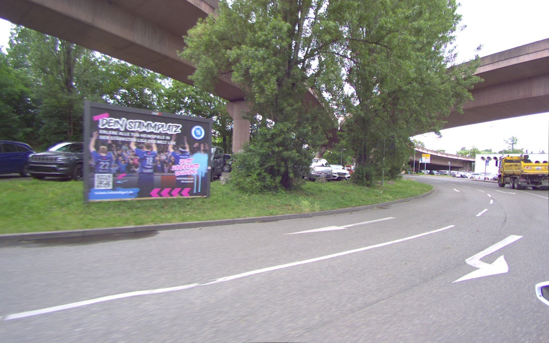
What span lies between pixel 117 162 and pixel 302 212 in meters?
5.97

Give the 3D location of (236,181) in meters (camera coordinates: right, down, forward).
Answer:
(-1.71, 0.34, 12.02)

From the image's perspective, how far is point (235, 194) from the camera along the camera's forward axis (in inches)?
430

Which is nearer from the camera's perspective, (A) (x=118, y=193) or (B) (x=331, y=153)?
(A) (x=118, y=193)

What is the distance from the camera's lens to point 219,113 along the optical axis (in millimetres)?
43348

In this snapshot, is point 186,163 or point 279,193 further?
point 279,193

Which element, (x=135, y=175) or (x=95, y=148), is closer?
(x=95, y=148)

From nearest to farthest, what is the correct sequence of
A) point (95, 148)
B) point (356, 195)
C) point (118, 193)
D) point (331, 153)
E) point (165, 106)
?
point (95, 148)
point (118, 193)
point (356, 195)
point (165, 106)
point (331, 153)

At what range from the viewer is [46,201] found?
8.08 m

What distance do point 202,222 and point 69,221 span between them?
2977mm

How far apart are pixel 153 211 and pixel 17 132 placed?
87.3 ft

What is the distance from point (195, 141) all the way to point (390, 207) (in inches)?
328

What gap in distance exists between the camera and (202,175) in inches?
397

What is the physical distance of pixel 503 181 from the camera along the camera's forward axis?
32038 millimetres

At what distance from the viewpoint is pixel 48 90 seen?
25.4 m

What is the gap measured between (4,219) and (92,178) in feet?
6.72

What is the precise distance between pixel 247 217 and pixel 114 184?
4.07m

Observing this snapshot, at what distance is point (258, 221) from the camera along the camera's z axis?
27.3 ft

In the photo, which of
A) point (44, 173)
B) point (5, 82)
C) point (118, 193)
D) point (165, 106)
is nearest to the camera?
point (118, 193)

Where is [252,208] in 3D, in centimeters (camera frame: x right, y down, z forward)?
(-79, 110, 927)

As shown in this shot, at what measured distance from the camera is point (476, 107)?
33328mm

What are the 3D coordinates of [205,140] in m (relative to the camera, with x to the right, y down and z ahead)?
(-2.55, -1.14, 10.06)

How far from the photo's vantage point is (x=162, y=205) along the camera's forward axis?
29.4 ft
